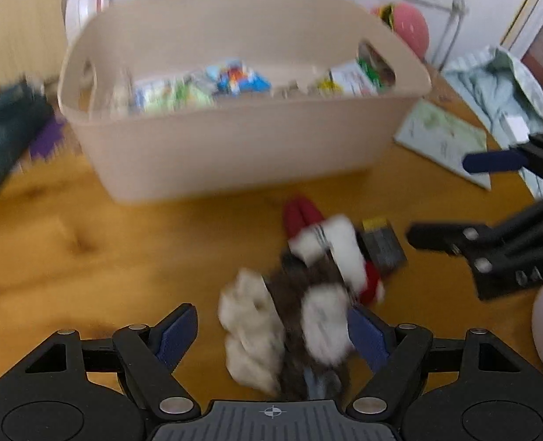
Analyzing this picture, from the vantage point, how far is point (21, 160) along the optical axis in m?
0.293

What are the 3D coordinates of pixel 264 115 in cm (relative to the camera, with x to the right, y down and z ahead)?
(-0.5, -6.5, 19.7)

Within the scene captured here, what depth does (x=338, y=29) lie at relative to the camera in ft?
1.136

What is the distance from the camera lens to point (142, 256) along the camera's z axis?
0.860 ft

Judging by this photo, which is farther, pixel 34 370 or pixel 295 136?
pixel 295 136

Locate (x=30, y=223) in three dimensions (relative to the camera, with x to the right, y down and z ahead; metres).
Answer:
(-0.235, -0.001, 0.260)

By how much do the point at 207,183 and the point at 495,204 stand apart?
0.319 meters

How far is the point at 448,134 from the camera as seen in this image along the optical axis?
362mm

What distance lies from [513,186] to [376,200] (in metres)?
0.212

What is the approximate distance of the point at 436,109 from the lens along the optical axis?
0.384 m

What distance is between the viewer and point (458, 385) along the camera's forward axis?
6.0 cm

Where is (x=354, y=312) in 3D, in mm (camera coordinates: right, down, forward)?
(34, 37, 129)

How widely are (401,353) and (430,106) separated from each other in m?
0.398

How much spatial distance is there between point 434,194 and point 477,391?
0.297 meters

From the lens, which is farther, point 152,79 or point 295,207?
point 152,79

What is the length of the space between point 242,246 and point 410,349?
8.10 inches

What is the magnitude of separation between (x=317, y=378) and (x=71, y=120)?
0.718 ft

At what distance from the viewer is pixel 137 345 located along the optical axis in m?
0.085

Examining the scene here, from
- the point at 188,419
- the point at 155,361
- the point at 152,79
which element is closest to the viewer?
the point at 188,419

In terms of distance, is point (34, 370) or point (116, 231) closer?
point (34, 370)

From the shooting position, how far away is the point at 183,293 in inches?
9.86

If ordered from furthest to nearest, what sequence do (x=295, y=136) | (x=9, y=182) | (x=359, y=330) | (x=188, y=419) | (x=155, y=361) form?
1. (x=9, y=182)
2. (x=295, y=136)
3. (x=359, y=330)
4. (x=155, y=361)
5. (x=188, y=419)

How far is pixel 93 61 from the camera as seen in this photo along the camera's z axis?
0.247 metres
